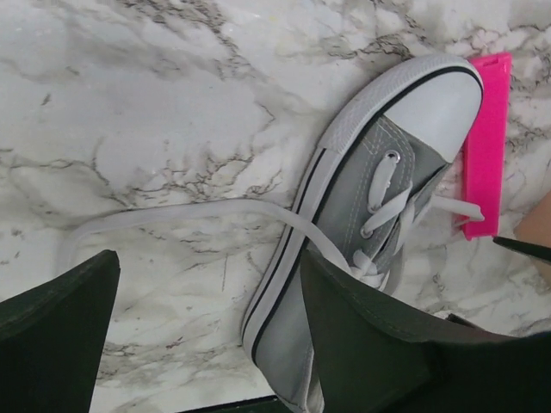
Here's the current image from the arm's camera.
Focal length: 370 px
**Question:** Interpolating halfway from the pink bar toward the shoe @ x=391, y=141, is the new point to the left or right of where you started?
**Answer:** left

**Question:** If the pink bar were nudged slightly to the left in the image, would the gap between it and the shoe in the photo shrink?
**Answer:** yes

